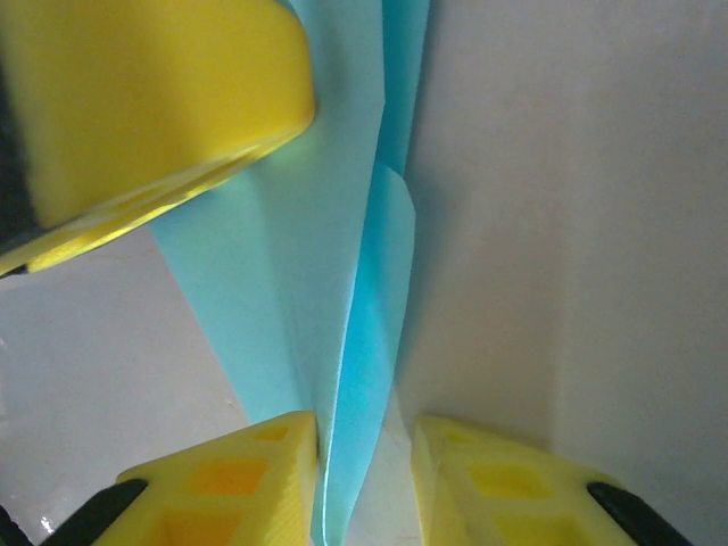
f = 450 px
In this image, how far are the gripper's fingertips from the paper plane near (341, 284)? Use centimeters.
3.2 centimeters
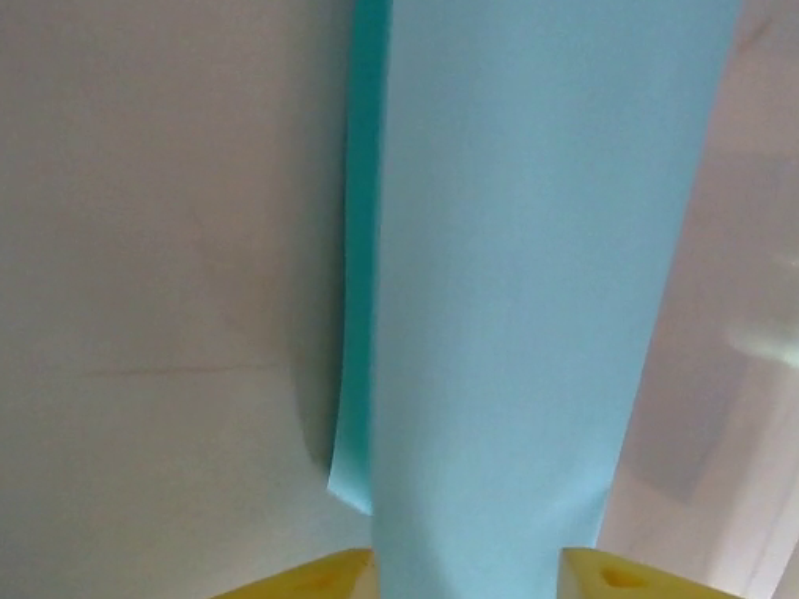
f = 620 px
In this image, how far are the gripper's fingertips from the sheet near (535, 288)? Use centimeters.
5.9 centimeters
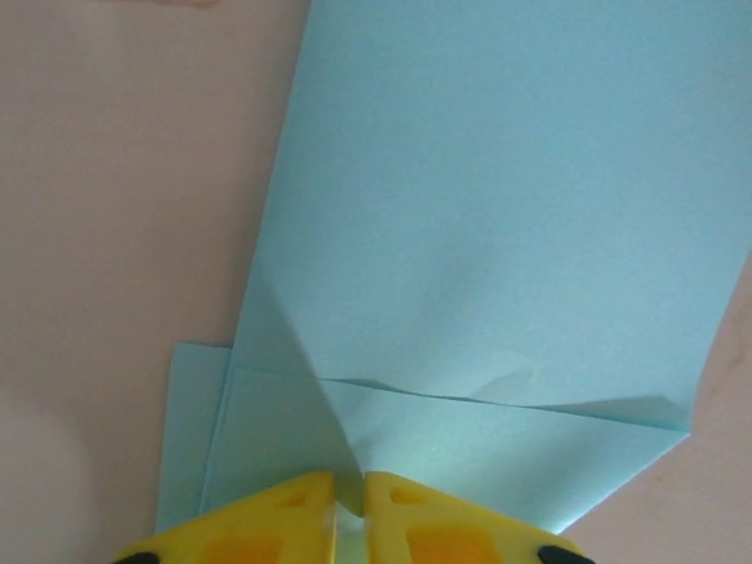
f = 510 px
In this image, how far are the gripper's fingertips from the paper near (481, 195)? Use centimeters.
6.1 centimeters
